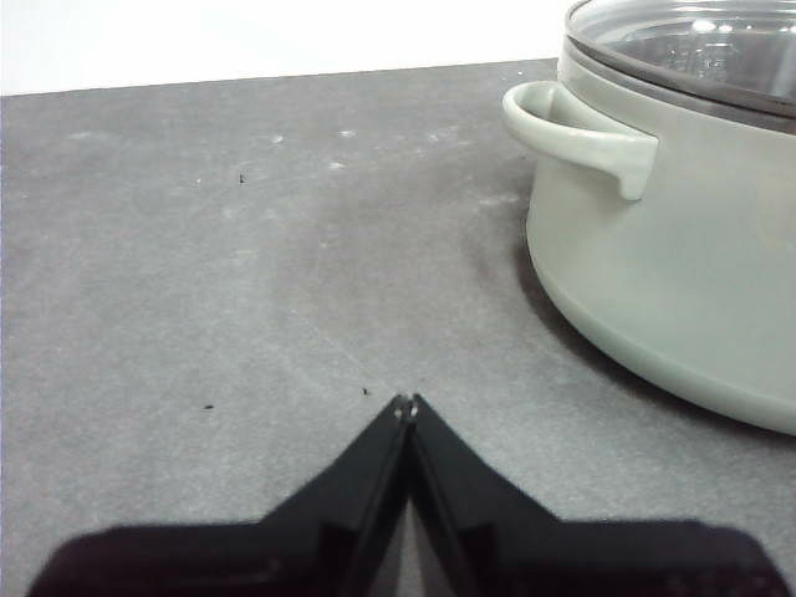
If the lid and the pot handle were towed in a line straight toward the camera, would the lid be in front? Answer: no
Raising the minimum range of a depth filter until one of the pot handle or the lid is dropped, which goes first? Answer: the pot handle
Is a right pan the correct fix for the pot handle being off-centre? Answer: yes
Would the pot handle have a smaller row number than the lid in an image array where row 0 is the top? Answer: no
